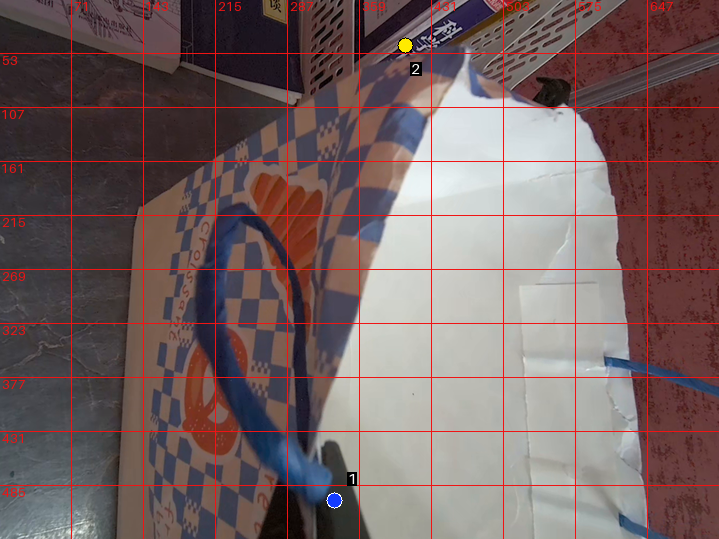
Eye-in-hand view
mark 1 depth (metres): 0.074
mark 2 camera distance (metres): 0.319
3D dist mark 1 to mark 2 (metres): 0.339
